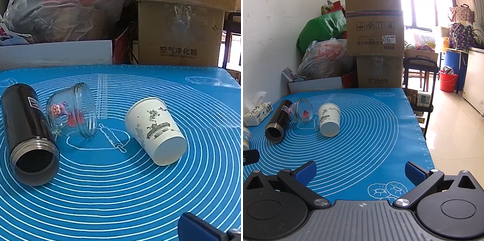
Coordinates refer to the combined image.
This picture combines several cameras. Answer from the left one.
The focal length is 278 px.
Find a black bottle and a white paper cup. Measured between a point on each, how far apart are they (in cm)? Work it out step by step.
Black bottle: pixel (27, 132), depth: about 33.4 cm
White paper cup: pixel (155, 130), depth: about 34.4 cm
Offset in the image plane: about 16.0 cm
Depth offset = 34.4 - 33.4 = 1.0 cm
Straight-line distance = sqrt(offset in the image plane^2 + depth offset^2) = sqrt(16.0^2 + 1.0^2) = 16.0 cm
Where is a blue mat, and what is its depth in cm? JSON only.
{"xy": [124, 202], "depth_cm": 31.5}
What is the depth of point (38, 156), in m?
0.336
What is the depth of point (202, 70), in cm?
65.8
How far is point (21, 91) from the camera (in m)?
0.427
